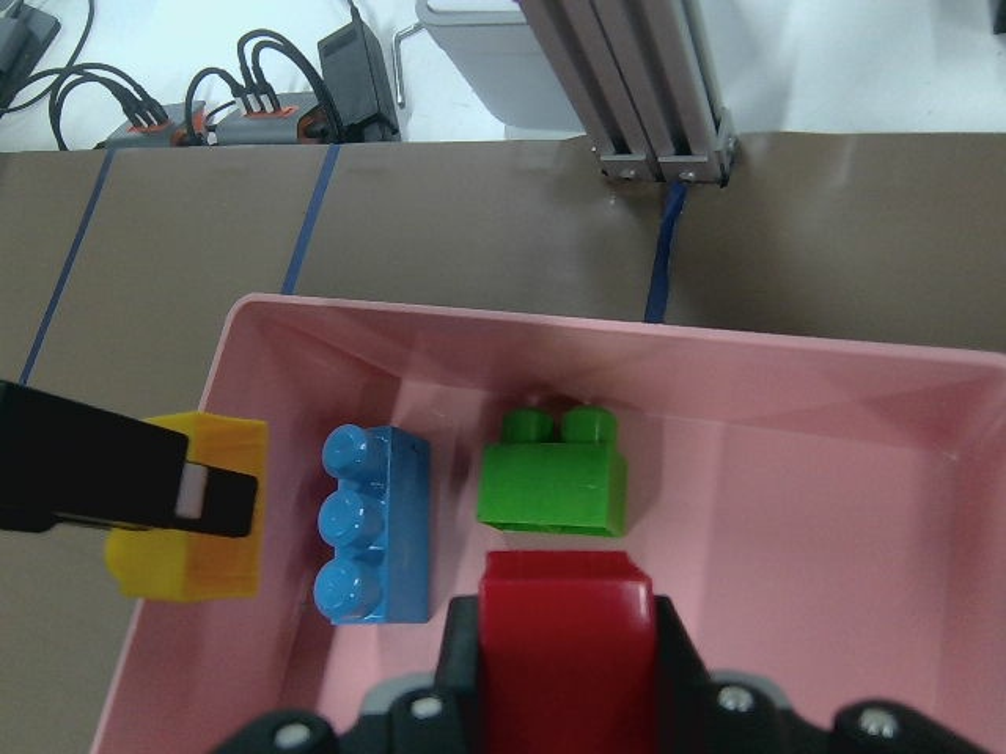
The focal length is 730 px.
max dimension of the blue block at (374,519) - 9.0 cm
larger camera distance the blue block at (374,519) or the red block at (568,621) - the blue block
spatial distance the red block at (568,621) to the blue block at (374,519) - 22.6 cm
